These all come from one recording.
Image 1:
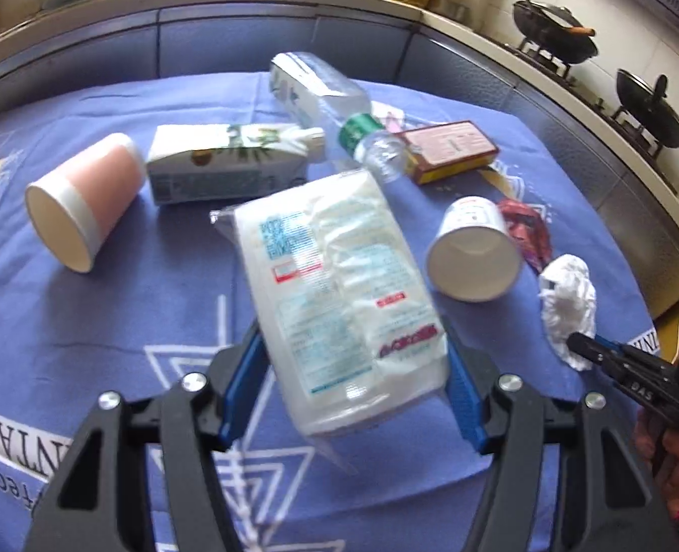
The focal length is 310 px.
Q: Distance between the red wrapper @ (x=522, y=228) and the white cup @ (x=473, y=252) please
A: 11.8 cm
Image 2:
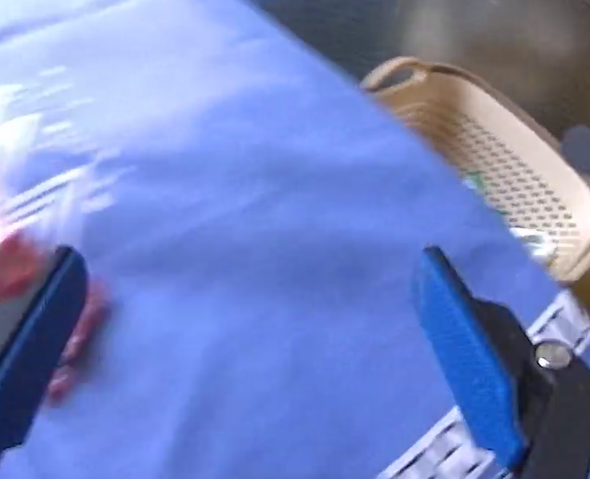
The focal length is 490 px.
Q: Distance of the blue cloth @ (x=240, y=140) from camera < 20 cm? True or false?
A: false
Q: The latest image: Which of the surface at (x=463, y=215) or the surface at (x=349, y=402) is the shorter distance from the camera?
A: the surface at (x=349, y=402)
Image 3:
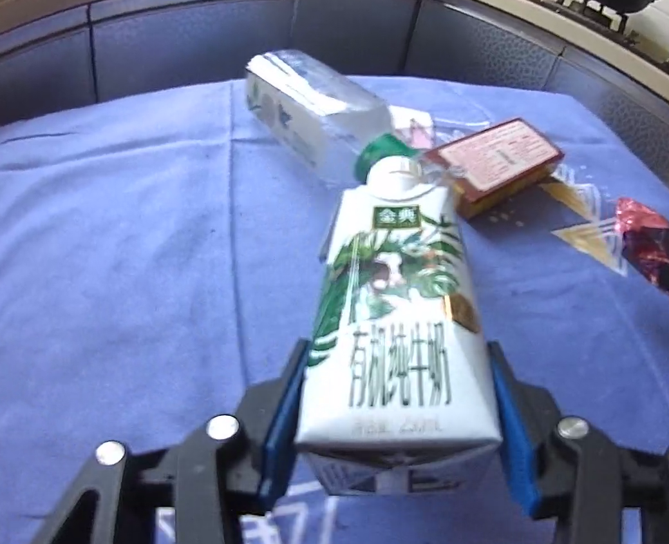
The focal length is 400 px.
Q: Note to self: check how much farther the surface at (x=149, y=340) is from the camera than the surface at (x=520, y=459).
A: 12.2 cm
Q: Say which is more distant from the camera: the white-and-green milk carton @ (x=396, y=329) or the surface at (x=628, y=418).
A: the surface at (x=628, y=418)
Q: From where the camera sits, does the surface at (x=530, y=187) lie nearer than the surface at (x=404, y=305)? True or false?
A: false
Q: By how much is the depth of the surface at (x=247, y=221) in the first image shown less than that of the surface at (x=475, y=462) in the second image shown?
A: 9.5 cm
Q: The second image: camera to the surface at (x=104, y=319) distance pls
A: 20.2 cm
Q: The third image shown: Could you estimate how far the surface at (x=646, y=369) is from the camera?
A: 20.8 cm
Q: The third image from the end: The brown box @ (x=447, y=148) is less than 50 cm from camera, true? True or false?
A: true
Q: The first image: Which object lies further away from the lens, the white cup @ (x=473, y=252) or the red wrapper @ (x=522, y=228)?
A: the red wrapper
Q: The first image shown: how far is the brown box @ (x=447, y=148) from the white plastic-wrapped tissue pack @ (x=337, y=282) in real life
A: 25.1 cm
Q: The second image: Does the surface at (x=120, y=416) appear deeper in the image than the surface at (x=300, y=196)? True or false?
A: false
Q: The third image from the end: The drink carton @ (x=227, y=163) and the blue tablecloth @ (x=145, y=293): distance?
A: 10.2 cm
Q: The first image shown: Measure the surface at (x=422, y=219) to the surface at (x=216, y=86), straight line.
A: 30.8 cm
